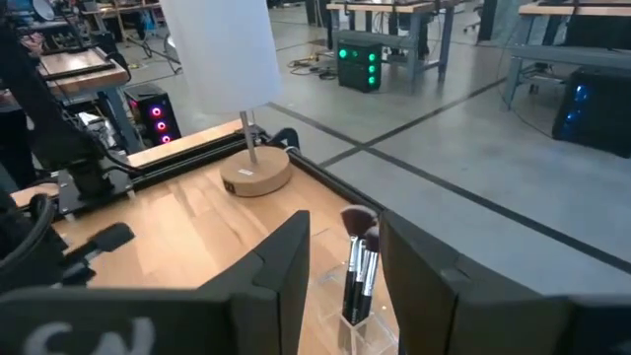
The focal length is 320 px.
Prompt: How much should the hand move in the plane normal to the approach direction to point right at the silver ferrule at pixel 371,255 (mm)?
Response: 50 mm right, 142 mm down.

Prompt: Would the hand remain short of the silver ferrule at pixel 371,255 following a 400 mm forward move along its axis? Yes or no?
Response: No.

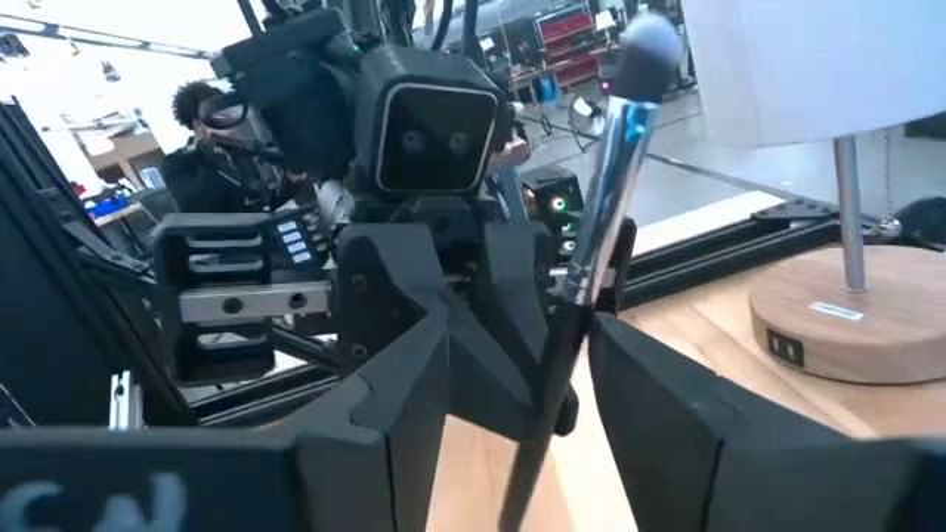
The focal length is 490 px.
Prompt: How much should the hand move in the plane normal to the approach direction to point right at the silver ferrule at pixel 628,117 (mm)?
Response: 17 mm right, 50 mm up.

